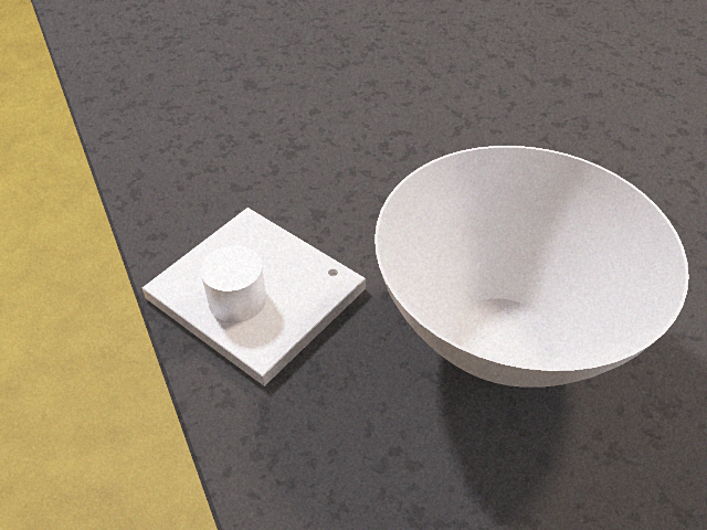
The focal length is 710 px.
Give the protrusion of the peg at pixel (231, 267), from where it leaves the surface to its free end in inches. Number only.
1.0

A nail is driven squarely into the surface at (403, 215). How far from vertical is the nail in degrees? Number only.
67

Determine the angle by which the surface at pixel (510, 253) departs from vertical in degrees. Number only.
36

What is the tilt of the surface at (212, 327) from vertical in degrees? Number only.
90

